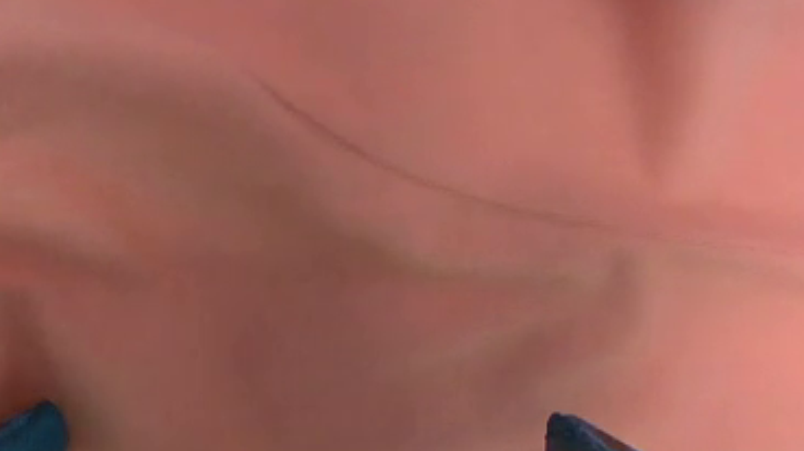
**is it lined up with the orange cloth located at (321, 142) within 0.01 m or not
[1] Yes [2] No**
[2] No

